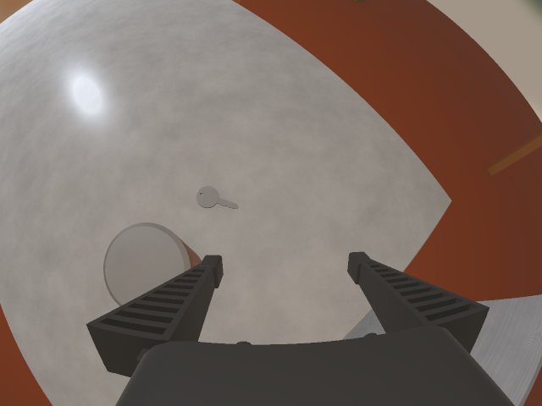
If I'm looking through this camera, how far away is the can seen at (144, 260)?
Depth: 16.7 cm.

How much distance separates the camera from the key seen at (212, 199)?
30.2 cm, roughly.

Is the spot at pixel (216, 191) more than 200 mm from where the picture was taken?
Yes

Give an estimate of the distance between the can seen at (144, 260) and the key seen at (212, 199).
The distance is about 14.4 cm.

